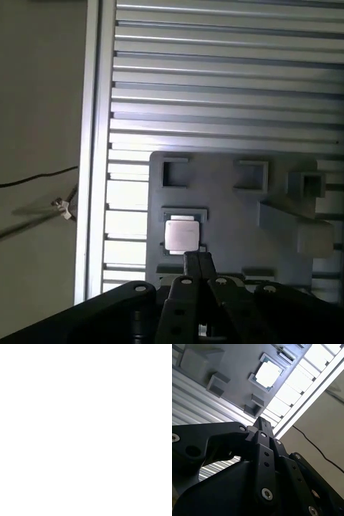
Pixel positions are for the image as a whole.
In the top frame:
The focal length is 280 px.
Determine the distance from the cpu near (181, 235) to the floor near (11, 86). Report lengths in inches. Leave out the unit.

47.2

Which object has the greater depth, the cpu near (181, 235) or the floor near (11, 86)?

floor

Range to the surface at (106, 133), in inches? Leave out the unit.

14.5

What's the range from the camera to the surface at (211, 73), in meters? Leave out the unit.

0.369

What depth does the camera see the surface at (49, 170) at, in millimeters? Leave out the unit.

1219

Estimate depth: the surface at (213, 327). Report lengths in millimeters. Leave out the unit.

102

